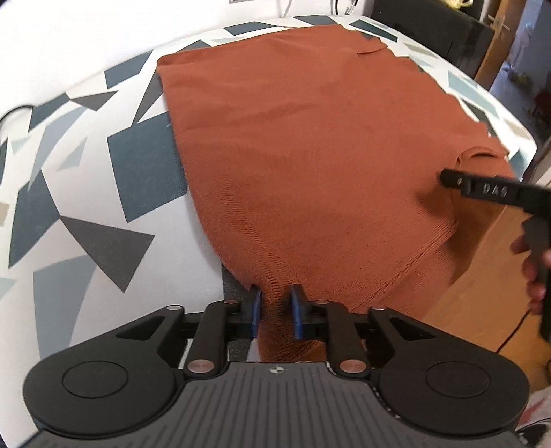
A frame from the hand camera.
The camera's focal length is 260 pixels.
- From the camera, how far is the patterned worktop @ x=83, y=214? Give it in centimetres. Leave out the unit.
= 21.3
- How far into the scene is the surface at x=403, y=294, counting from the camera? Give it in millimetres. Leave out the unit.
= 170
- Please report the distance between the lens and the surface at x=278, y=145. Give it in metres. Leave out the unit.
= 0.242
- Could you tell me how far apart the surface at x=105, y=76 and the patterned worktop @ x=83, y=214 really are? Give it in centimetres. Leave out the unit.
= 33.6
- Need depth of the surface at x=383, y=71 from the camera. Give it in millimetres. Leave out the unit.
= 346
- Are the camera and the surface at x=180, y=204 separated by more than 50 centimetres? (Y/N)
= N.
